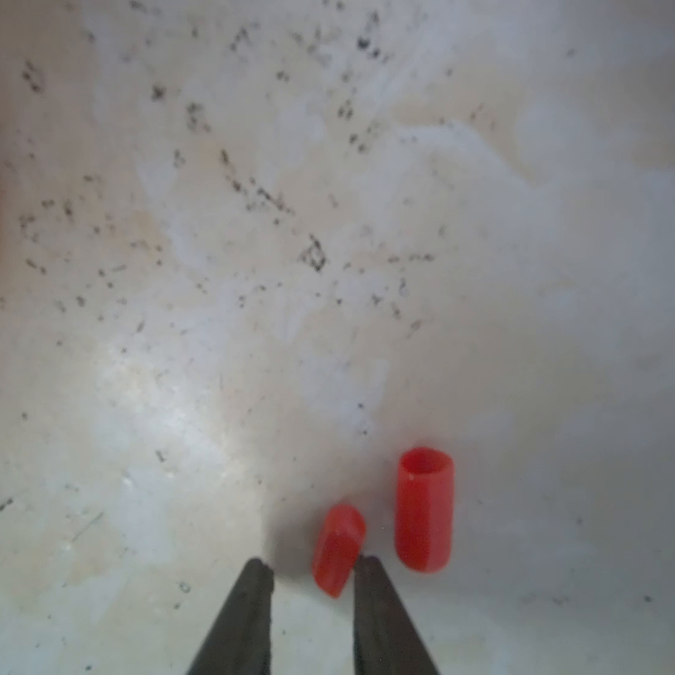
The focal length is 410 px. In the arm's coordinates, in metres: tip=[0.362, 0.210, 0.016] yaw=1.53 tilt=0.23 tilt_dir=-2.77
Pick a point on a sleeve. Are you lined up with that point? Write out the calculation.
Sleeve: pixel (338, 547)
Spot straight below the gripper: (317, 561)
Offset right in the picture ≈ 0.005 m
Offset up in the picture ≈ 0.006 m
Picture right, in the arm's axes = (cos(yaw), sin(yaw)) = (cos(1.53), sin(1.53)) = (0.041, 0.999)
Picture up, in the arm's axes = (-sin(yaw), cos(yaw)) = (-0.999, 0.041)
Move = offset right × picture right + offset up × picture up = 0.005 × (0.041, 0.999) + 0.006 × (-0.999, 0.041) = (-0.006, 0.005) m
New position = tip + move = (0.362, 0.210) + (-0.006, 0.005) = (0.356, 0.215) m
Distance to move = √((-0.006)² + 0.005²) = 0.008 m
Lined up (within 0.02 m)? 0.008 < 0.02, so yes
